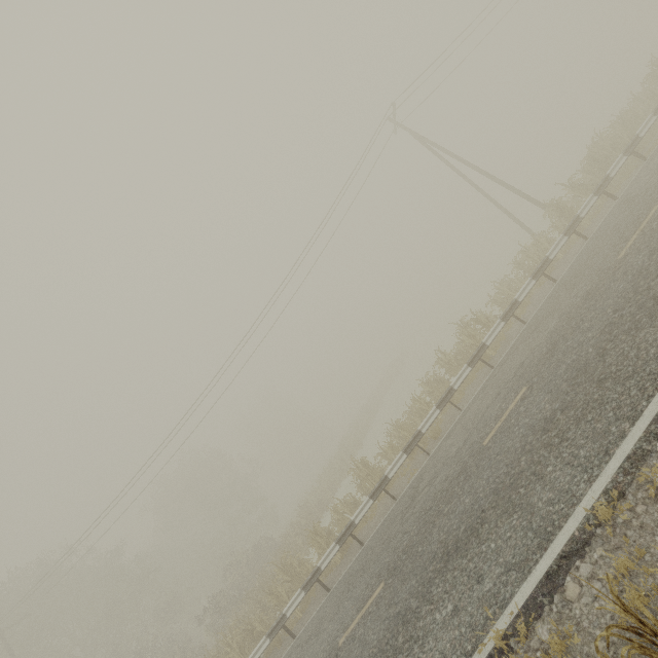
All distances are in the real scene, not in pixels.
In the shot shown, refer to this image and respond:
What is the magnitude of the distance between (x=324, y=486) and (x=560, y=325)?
2377 centimetres

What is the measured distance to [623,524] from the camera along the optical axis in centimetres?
399

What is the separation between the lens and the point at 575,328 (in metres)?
7.91

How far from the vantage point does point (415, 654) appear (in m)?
5.36

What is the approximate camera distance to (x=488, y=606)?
4.75 meters

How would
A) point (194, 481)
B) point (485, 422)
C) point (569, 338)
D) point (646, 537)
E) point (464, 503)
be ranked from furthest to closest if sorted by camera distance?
point (194, 481)
point (485, 422)
point (569, 338)
point (464, 503)
point (646, 537)

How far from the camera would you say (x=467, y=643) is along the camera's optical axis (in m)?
4.66

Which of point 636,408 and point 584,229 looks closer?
point 636,408

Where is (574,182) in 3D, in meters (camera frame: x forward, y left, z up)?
(14.28, -10.64, 6.36)

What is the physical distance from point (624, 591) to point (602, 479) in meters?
1.37

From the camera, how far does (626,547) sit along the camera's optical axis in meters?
3.80

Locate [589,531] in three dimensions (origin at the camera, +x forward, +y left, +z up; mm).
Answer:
(4266, -3379, -2619)

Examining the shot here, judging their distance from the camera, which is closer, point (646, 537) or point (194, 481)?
point (646, 537)

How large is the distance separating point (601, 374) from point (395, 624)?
6.10 m

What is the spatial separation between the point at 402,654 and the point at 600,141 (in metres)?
20.0

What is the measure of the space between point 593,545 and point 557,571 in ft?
1.86

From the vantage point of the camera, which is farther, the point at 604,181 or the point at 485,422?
the point at 604,181

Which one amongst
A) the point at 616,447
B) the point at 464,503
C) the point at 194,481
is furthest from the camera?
the point at 194,481

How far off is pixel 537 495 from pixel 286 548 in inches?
782
